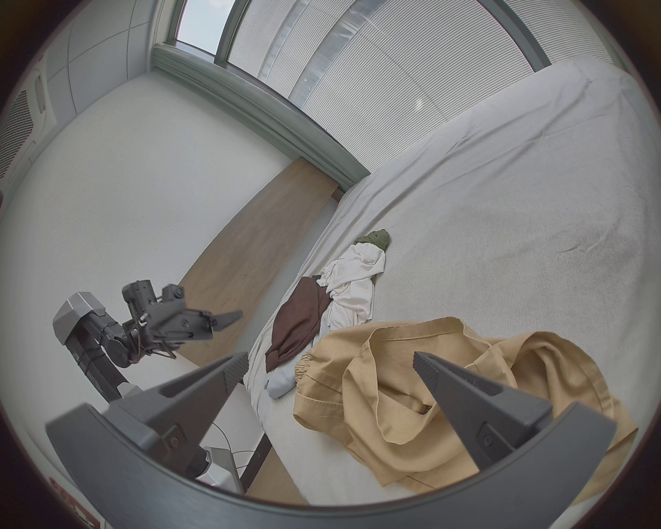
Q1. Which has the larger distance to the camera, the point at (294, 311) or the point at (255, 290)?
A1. The point at (255, 290)

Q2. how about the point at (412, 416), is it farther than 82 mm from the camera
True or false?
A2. True

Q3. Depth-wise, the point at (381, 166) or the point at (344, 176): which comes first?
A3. The point at (381, 166)

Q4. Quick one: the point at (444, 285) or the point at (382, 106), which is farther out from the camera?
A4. The point at (382, 106)

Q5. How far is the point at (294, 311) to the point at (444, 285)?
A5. About 428 mm

